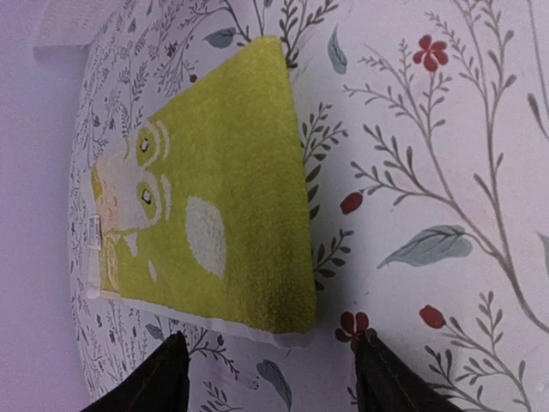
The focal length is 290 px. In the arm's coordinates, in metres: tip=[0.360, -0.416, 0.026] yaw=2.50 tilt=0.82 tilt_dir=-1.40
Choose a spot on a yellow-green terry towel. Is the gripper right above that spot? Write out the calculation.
Yellow-green terry towel: pixel (201, 206)
Spot straight below the gripper: (284, 344)
Gap right in the image ≈ -0.049 m
Gap up in the image ≈ 0.053 m
Image right, in the arm's axes = (cos(yaw), sin(yaw)) = (cos(2.50), sin(2.50)) = (-0.801, 0.598)
Image up, in the arm's axes = (-sin(yaw), cos(yaw)) = (-0.598, -0.801)
Move = gap right * image right + gap up * image up = -0.049 * (-0.801, 0.598) + 0.053 * (-0.598, -0.801) = (0.008, -0.072) m
Goal = tip + move = (0.360, -0.416) + (0.008, -0.072) = (0.368, -0.488) m
Distance to move = sqrt(0.008^2 + (-0.072)^2) = 0.072 m
Lined up (within 0.02 m)? 0.072 >= 0.02, so no
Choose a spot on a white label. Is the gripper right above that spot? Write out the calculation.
White label: pixel (94, 222)
Spot straight below the gripper: (284, 344)
Gap right in the image ≈ -0.216 m
Gap up in the image ≈ 0.045 m
Image right, in the arm's axes = (cos(yaw), sin(yaw)) = (cos(2.50), sin(2.50)) = (-0.801, 0.598)
Image up, in the arm's axes = (-sin(yaw), cos(yaw)) = (-0.598, -0.801)
Move = gap right * image right + gap up * image up = -0.216 * (-0.801, 0.598) + 0.045 * (-0.598, -0.801) = (0.146, -0.165) m
Goal = tip + move = (0.360, -0.416) + (0.146, -0.165) = (0.506, -0.581) m
Distance to move = sqrt(0.146^2 + (-0.165)^2) = 0.220 m
Lined up (within 0.02 m)? 0.220 >= 0.02, so no
